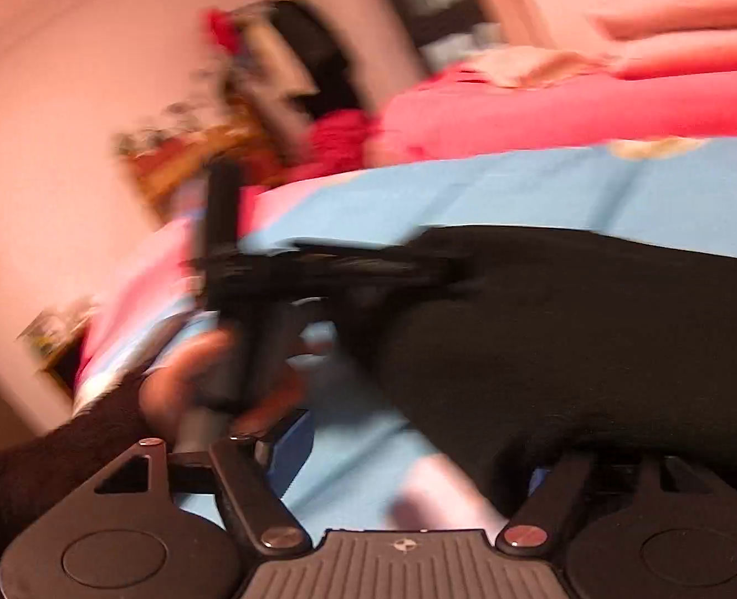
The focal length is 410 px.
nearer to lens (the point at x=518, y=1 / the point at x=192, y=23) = point at x=518, y=1
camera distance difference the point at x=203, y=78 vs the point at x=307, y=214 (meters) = 1.21
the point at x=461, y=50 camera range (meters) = 2.02
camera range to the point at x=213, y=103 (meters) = 2.08
